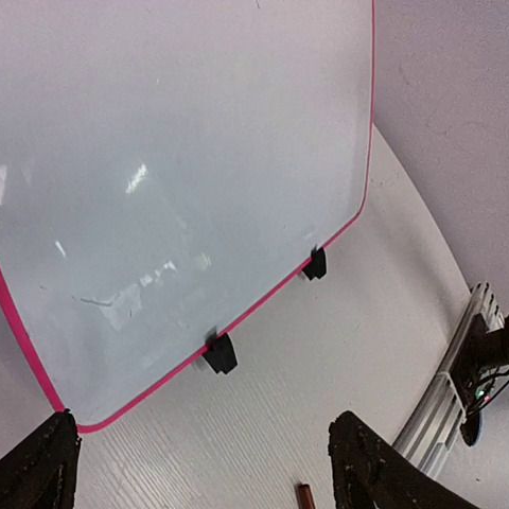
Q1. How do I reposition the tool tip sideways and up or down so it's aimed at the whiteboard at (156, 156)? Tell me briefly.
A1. 1.0 inches left and 2.1 inches up, roughly.

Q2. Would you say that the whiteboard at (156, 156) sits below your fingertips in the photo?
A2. No.

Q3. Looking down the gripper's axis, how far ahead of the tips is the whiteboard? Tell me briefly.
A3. The whiteboard is 4.5 inches ahead.

